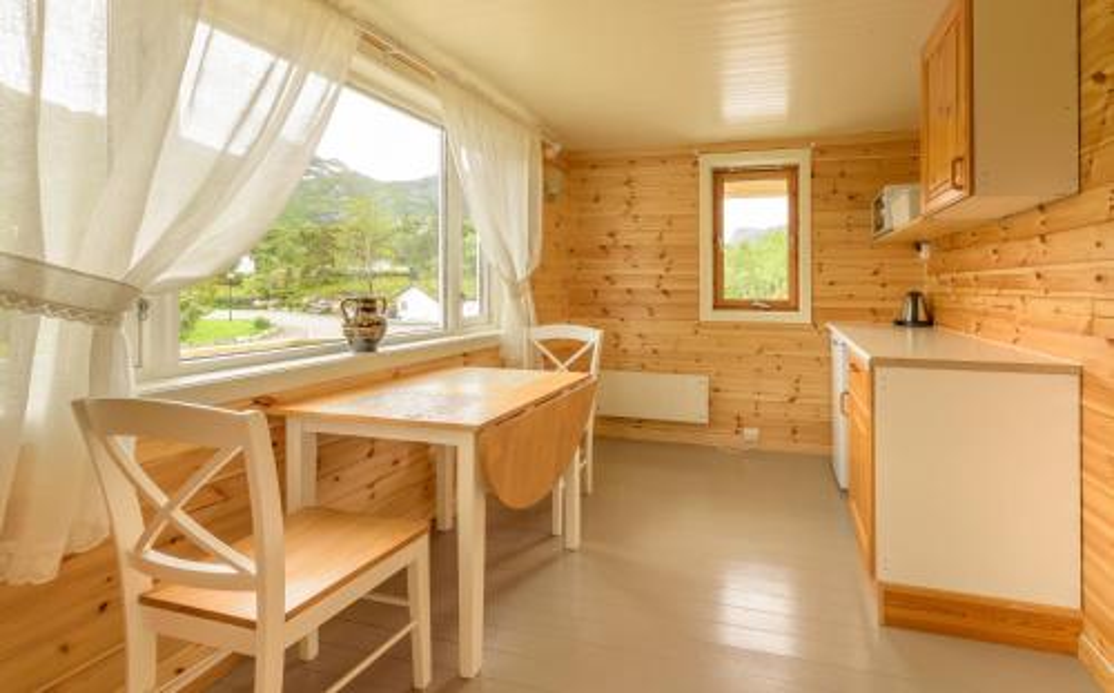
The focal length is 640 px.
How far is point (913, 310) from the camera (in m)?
3.752
